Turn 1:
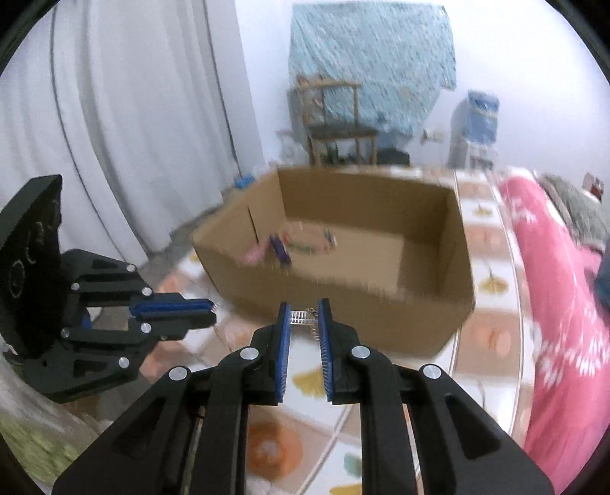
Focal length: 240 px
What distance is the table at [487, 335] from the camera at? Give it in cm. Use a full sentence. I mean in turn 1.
The range from the camera to the table at [487, 335] is 21.3 cm.

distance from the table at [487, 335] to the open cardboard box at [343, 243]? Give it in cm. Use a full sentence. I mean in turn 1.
As the crow flies, the table at [487, 335] to the open cardboard box at [343, 243] is 27.4 cm.

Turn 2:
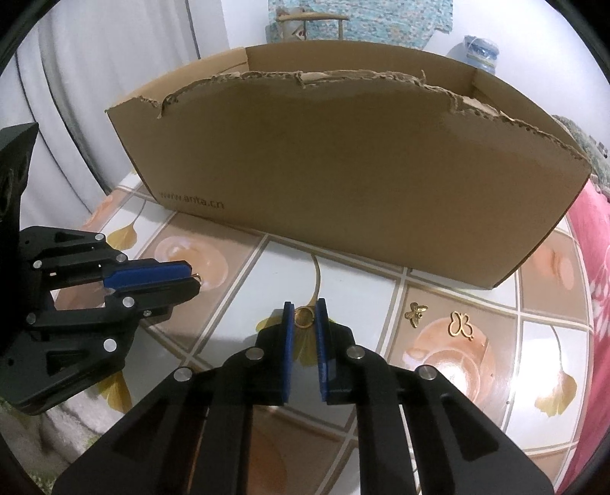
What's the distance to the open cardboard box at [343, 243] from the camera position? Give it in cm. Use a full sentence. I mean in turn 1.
From where the picture was taken, the open cardboard box at [343, 243] is about 39.7 cm away.

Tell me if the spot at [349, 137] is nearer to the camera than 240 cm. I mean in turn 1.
Yep

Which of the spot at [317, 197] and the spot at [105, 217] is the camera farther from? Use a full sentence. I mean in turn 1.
Of the pair the spot at [317, 197] and the spot at [105, 217], the one farther out is the spot at [105, 217].

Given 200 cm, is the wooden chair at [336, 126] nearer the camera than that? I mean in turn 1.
Yep

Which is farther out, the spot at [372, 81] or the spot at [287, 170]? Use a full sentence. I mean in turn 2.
Of the pair the spot at [372, 81] and the spot at [287, 170], the one farther out is the spot at [287, 170].

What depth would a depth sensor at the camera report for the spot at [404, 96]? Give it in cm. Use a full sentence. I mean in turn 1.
The spot at [404, 96] has a depth from the camera of 138.6 cm.

